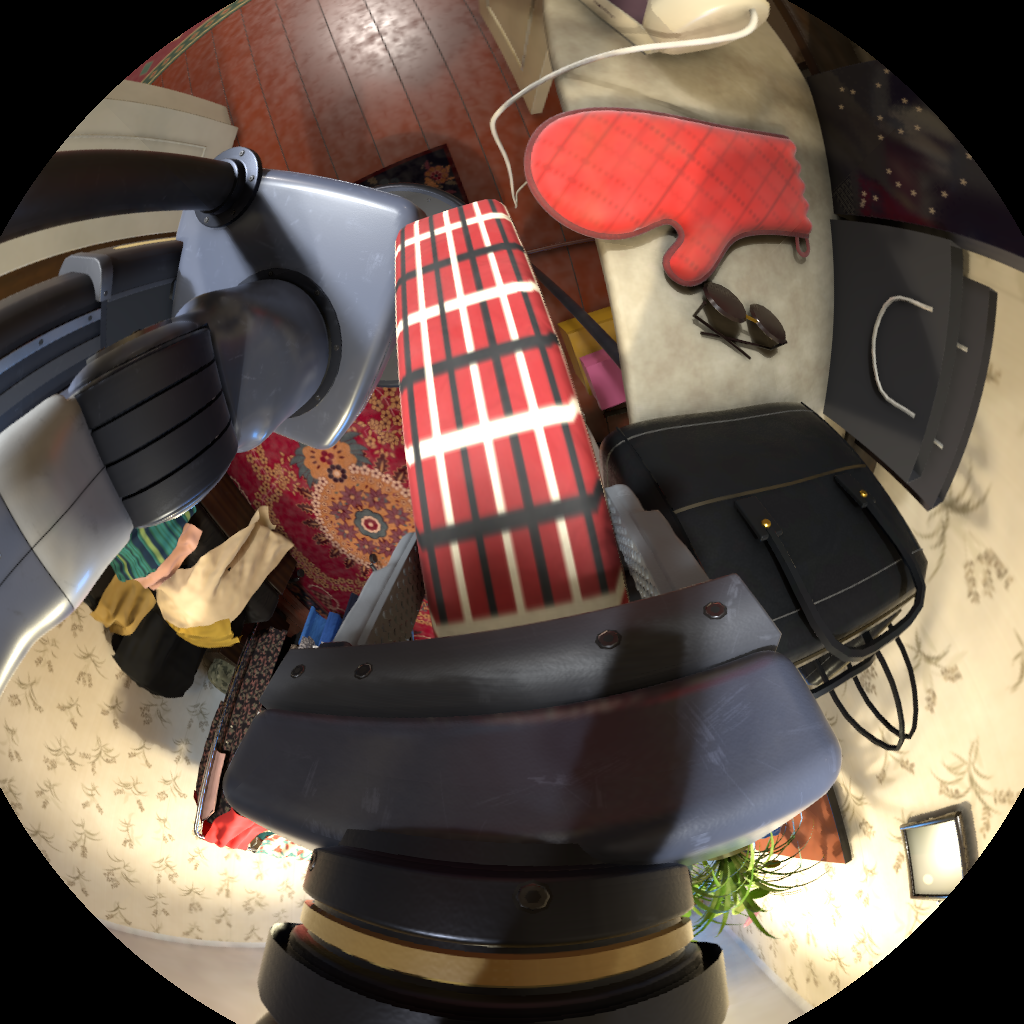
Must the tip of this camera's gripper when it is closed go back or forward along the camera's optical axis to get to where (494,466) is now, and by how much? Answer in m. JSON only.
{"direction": "back", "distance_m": 0.021}

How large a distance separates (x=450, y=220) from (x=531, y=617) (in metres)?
0.233

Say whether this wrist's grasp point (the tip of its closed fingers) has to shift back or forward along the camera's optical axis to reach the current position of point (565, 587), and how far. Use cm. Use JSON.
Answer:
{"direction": "back", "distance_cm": 3.3}

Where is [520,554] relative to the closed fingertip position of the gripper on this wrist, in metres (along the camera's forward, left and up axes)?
(-0.028, -0.002, -0.008)

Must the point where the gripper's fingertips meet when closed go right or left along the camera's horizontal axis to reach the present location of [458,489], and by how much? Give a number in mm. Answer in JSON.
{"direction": "left", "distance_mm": 22}

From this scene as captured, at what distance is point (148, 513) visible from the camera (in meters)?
0.122

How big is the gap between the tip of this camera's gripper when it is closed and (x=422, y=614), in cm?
201.2

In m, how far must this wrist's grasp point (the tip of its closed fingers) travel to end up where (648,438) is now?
0.225

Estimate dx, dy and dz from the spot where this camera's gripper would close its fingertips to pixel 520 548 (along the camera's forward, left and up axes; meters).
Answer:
(-0.028, -0.002, -0.006)

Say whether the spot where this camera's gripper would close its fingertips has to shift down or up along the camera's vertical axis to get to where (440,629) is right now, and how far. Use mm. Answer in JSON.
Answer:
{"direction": "down", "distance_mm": 39}

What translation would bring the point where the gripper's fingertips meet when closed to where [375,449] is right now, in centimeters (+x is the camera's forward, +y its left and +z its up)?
(114.2, 54.1, 25.4)

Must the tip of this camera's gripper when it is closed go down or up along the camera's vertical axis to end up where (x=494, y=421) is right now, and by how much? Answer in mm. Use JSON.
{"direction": "up", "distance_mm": 44}

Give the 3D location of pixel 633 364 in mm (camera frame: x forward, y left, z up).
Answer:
(319, -123, 149)

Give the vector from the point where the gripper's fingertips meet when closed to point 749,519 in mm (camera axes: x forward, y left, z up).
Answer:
(62, -174, 2)

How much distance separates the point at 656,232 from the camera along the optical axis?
23.1cm

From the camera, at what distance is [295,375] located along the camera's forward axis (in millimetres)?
235

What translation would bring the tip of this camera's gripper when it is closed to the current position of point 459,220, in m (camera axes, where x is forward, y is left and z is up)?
(0.010, 0.035, 0.191)

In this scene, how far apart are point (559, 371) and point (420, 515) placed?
84 mm

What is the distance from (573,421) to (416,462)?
67 millimetres

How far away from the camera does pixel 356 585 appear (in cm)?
181.8
